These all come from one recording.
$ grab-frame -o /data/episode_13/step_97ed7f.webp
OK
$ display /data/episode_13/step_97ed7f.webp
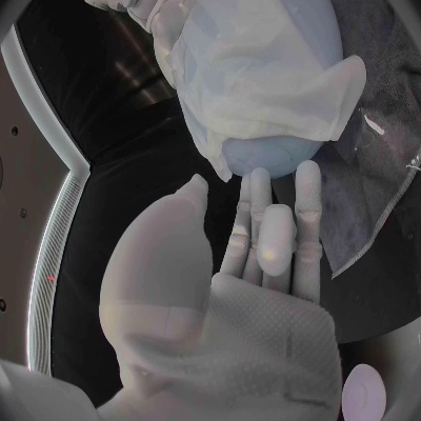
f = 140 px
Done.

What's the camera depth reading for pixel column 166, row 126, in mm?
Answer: 1142 millimeters
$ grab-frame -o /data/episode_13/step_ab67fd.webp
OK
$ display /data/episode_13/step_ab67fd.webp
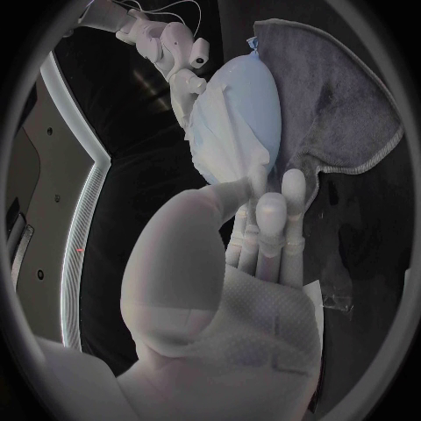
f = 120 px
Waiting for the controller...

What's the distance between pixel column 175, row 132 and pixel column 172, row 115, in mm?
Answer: 158 millimeters
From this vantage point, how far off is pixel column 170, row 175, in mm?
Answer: 958 millimeters
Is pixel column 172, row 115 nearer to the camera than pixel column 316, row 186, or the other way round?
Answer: pixel column 316, row 186
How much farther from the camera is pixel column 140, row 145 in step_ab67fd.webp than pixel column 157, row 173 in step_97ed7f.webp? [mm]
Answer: 240 millimeters
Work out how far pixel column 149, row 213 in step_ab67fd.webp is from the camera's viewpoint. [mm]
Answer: 871 millimeters
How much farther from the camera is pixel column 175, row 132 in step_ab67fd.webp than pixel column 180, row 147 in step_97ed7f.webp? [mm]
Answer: 153 millimeters
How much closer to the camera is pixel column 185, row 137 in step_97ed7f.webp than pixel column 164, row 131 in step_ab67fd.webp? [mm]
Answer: 164 millimeters
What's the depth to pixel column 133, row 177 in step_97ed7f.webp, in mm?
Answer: 1001 millimeters
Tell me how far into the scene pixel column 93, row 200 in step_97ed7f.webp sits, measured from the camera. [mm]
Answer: 1038 millimeters
